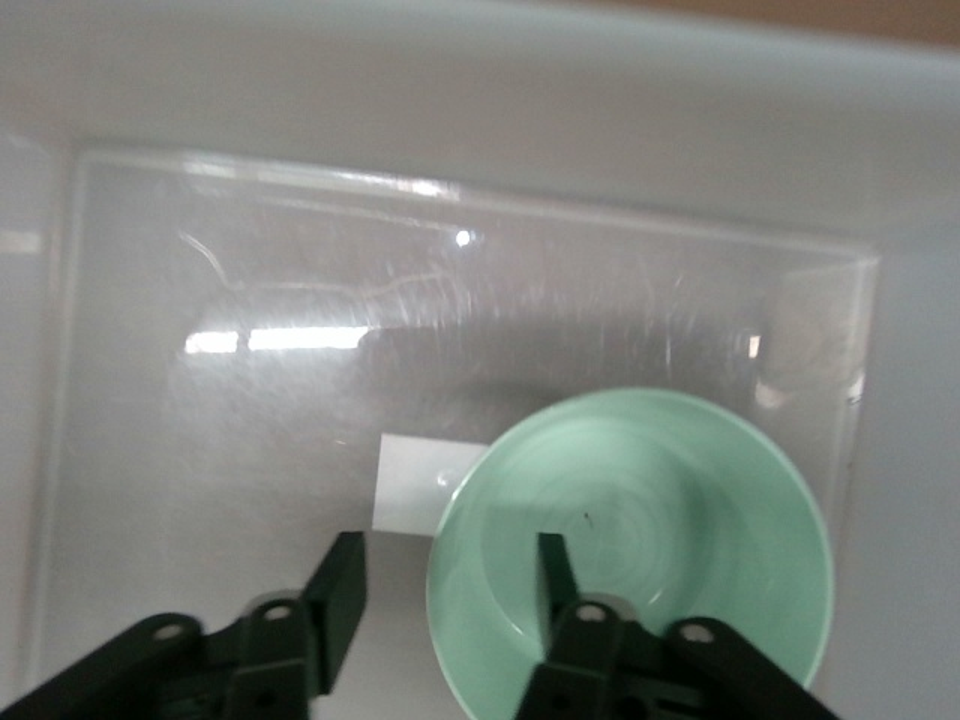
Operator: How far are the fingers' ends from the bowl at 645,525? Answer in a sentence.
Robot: The Euclidean distance from the gripper fingertips to the bowl at 645,525 is 3.5 inches.
